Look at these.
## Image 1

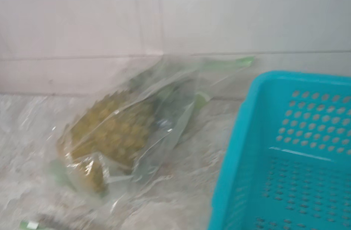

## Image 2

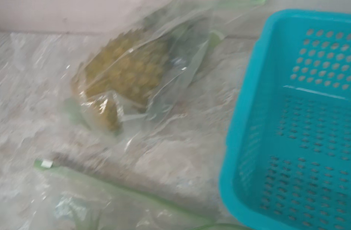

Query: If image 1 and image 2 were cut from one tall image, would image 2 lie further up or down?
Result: down
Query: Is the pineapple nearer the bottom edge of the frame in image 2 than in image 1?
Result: no
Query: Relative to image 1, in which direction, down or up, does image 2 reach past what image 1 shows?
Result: down
